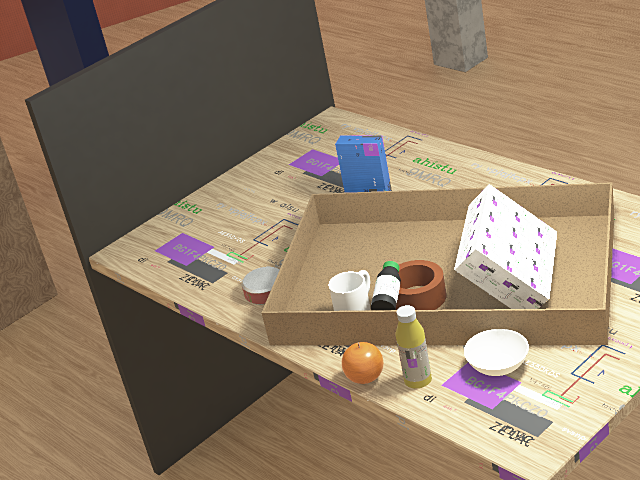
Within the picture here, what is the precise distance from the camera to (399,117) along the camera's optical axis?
13.920ft

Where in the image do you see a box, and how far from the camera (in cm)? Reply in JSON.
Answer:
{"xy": [363, 163], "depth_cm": 245.9}

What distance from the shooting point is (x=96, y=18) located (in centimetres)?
388.7

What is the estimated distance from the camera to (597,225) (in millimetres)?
2345

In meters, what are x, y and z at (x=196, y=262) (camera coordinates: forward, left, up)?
(2.501, 0.253, -0.046)

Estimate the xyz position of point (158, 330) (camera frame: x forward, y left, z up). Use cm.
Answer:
(279.4, 37.0, -20.7)

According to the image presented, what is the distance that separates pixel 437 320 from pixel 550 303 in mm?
220

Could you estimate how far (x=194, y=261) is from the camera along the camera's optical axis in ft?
8.222

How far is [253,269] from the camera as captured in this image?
8.008ft

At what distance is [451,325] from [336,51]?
285.3 cm

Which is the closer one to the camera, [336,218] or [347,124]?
[336,218]

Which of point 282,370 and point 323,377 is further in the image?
point 282,370

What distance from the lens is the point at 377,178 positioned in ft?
8.101

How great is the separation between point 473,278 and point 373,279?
0.270 m

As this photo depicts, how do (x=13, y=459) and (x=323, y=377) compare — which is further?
(x=13, y=459)

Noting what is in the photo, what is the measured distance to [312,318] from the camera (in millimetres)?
2161

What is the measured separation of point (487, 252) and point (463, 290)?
17.3 centimetres

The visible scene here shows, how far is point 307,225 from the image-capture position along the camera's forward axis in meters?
2.449
